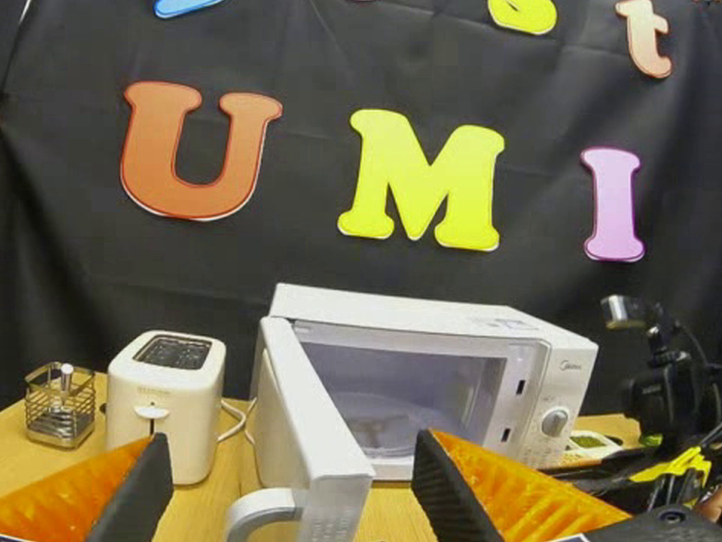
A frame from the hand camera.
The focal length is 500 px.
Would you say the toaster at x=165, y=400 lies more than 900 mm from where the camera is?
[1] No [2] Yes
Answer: [1]
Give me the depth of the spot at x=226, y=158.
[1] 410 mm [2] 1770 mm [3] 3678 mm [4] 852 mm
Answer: [4]
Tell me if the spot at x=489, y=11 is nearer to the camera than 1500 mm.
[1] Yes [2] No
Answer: [1]
